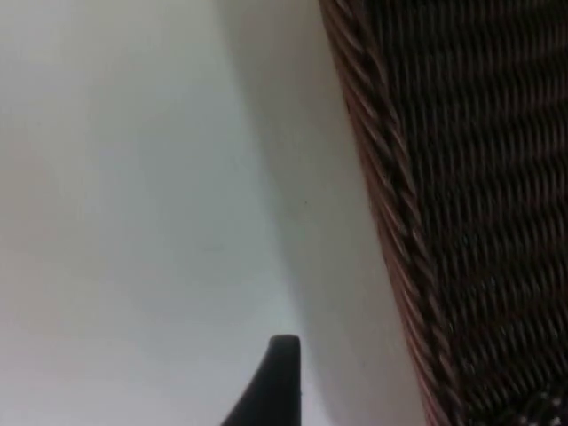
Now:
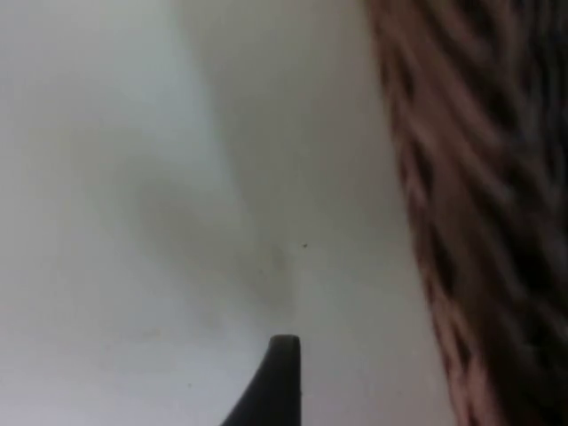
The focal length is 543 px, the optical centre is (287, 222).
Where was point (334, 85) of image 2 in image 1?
[324, 120]
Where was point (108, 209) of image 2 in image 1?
[206, 181]
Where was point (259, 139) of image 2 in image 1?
[284, 147]
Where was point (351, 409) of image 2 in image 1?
[338, 304]
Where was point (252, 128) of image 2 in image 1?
[280, 141]
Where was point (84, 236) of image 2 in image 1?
[193, 194]
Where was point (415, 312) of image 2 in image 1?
[374, 249]
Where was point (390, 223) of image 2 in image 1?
[357, 196]
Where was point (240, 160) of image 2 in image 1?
[273, 158]
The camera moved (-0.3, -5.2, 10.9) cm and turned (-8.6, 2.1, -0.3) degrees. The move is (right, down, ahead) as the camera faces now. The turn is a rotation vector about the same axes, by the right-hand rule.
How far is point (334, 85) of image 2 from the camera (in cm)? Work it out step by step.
Match in image 1: (324, 120)
Lens distortion: small
Without the rotation = (324, 120) rotated by (8.6, -2.1, 0.3) degrees = (306, 33)
Disparity in y = 33 - 85 = -52 px
Pixels from centre = 33 - 222 = -189 px
Depth = (focal length * move down - pixels from centre * move ahead) / disparity = (543 * (-5.2) - (-189) * 10.9) / (-52) = (-2823.6 - (-2060.1)) / (-52) = -763.5 / (-52) = 14.7 cm
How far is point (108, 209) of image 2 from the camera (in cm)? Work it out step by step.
Match in image 1: (206, 181)
Lens distortion: small
Without the rotation = (206, 181) rotated by (8.6, -2.1, 0.3) degrees = (184, 96)
Disparity in y = 96 - 209 = -113 px
Pixels from centre = 96 - 222 = -126 px
Depth = (focal length * move down - pixels from centre * move ahead) / disparity = (543 * (-5.2) - (-126) * 10.9) / (-113) = (-2823.6 - (-1373.4)) / (-113) = -1450.2 / (-113) = 12.8 cm
